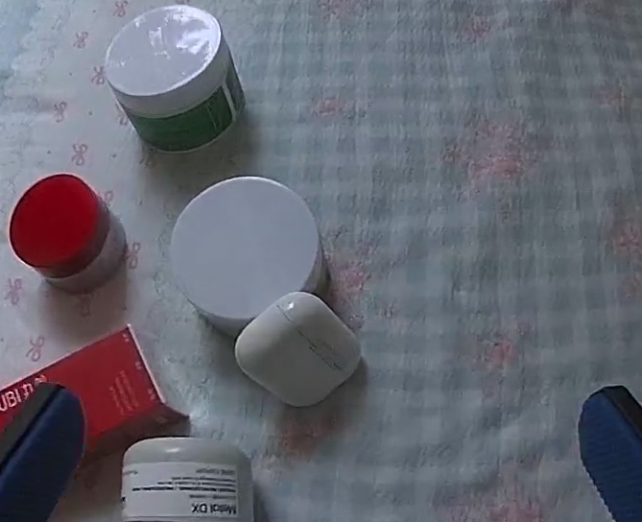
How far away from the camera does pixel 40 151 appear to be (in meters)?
0.341

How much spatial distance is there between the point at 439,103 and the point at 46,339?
0.255 m

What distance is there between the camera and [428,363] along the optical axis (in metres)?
0.267

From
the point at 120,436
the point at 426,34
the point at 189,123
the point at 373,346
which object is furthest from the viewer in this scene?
the point at 426,34

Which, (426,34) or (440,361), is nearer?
(440,361)

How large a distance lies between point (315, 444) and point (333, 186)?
0.133 metres

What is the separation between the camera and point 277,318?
0.773 ft

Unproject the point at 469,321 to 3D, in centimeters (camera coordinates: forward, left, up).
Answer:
(27.2, -7.0, -2.9)

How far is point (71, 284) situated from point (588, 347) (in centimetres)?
26.3

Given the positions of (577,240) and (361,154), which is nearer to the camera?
(577,240)

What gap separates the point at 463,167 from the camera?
303 millimetres

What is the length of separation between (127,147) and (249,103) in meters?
0.079

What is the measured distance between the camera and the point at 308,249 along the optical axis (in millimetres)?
257

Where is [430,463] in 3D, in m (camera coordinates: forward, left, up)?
(0.248, -0.048, -0.090)

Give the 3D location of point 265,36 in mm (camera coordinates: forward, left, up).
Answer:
(354, 36, 142)

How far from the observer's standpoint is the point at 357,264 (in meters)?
0.291

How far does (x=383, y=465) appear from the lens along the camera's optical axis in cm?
25.0

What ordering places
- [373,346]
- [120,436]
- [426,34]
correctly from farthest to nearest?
[426,34], [373,346], [120,436]

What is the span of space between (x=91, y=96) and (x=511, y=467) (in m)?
0.326

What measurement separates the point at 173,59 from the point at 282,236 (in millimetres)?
116

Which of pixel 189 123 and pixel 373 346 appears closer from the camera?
pixel 373 346

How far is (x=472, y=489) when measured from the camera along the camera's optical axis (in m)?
0.240

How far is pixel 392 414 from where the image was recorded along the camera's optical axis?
10.22 inches
